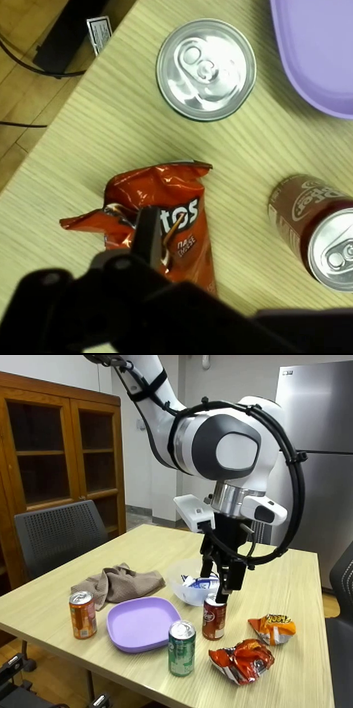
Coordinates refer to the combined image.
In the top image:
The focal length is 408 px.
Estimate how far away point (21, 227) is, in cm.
33.7
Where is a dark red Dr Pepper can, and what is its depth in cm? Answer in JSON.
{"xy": [304, 207], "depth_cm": 26.7}
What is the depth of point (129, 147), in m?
0.331
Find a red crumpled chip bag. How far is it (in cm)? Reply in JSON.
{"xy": [190, 252], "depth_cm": 30.8}
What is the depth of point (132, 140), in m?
0.330
